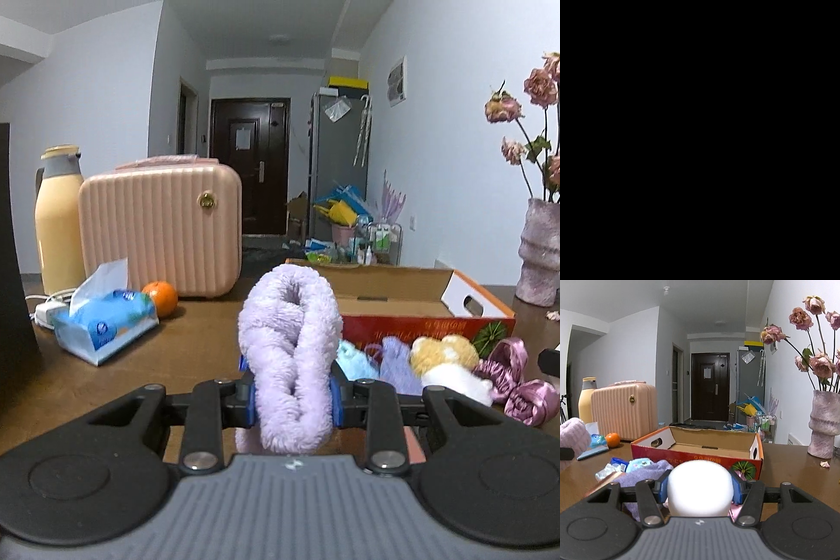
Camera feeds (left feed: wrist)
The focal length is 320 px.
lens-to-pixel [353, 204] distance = 259.6 cm
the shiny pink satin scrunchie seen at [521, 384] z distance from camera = 27.7 cm
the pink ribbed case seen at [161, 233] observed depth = 52.7 cm
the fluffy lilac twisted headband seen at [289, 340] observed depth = 13.7 cm
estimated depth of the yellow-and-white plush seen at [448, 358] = 30.1 cm
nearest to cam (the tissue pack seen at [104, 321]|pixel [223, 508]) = pixel [223, 508]
